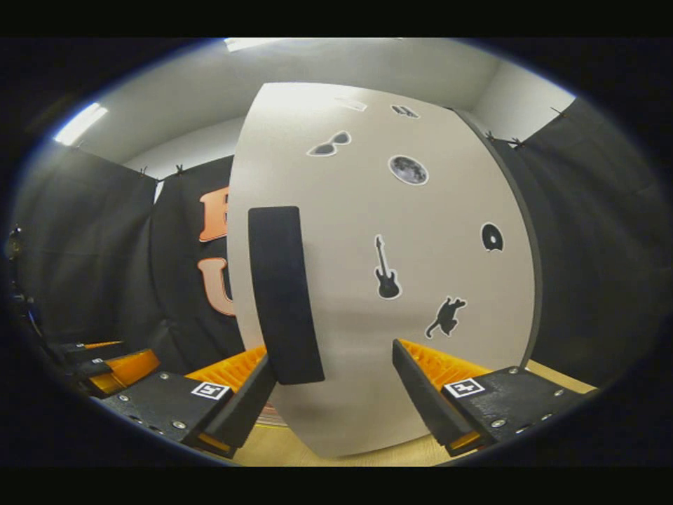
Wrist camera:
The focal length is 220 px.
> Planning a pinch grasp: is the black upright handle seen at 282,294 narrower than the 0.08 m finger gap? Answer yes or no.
Yes.
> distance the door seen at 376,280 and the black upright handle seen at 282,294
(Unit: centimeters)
8.2
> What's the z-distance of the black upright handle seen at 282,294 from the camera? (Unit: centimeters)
13.1
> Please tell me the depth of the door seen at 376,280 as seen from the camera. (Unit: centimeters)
18.0
